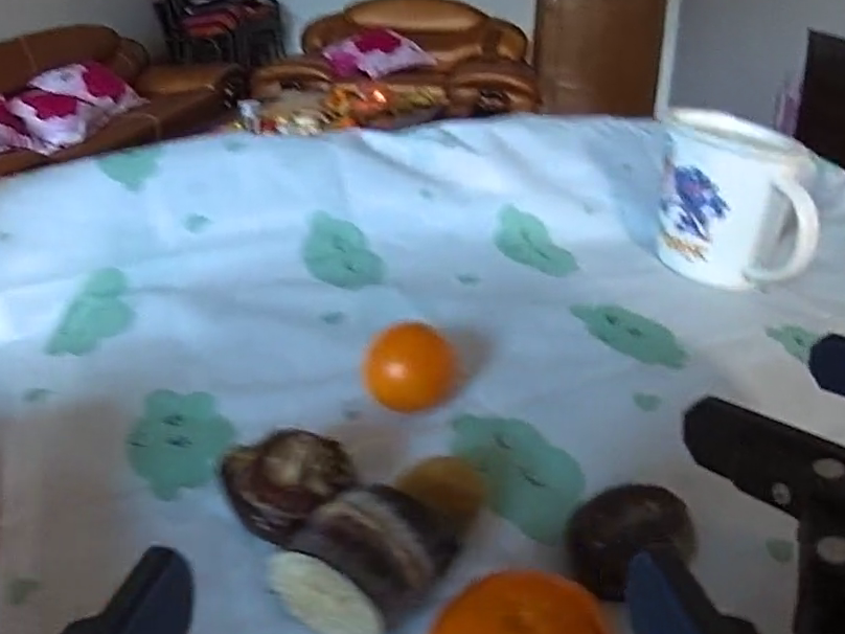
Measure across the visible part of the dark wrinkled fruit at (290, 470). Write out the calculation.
Physical size ≈ 3.8 cm
Edges: (236, 514), (329, 439)
Apparent size = √((329 - 236)² + (514 - 439)²) = 119 px
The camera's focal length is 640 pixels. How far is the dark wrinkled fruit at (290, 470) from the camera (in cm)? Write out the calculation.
Depth = focal length · physical size / apparent size = 640 · 3.8 / 119 = 20.4 cm
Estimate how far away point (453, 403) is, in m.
0.26
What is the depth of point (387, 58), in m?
3.11
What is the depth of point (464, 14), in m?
3.36
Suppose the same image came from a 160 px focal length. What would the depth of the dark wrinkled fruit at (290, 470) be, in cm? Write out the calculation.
Depth = focal length · physical size / apparent size = 160 · 3.8 / 119 = 5.1 cm
